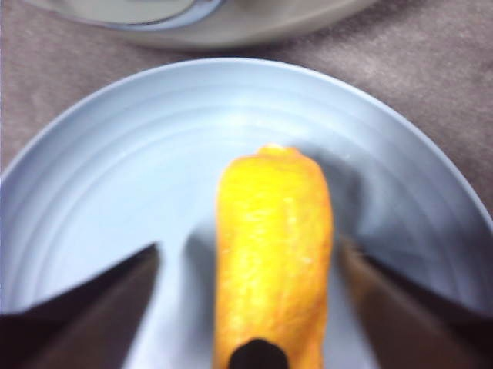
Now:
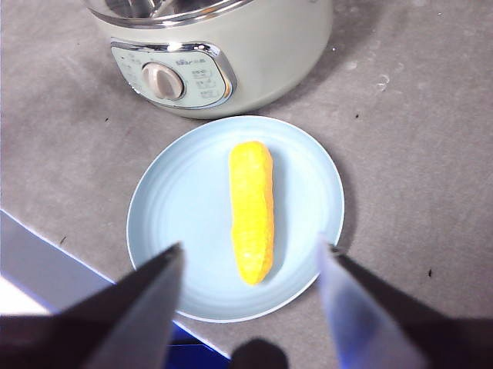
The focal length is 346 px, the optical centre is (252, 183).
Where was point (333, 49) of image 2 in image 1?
out of view
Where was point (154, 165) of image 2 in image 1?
[19, 168]
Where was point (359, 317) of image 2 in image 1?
on the gripper
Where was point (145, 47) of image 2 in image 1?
out of view
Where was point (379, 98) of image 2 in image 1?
out of view
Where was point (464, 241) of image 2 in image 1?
out of view
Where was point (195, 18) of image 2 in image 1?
out of view
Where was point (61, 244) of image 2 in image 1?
out of view
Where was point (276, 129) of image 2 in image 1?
[339, 110]
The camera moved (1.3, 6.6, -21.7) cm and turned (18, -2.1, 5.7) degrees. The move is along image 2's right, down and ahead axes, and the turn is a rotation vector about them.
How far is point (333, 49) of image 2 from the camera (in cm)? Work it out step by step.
In image 1: out of view, so can't triangulate
Depth ~ 41.2 cm
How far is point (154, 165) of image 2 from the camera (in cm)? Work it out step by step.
In image 1: (19, 168)
Lens distortion: small
Without the rotation = (19, 168) rotated by (-18, 2.1, -5.7) degrees = (32, 302)
Parallax in y = 302 - 165 = 137 px
Pixels from centre = 302 - 183 = 119 px
Depth = (focal length * move down - pixels from centre * move ahead) / parallax = (346 * 6.6 - 119 * (-21.7)) / 137 = (2283.6 - (-2582.3)) / 137 = 4865.9 / 137 = 35.5 cm
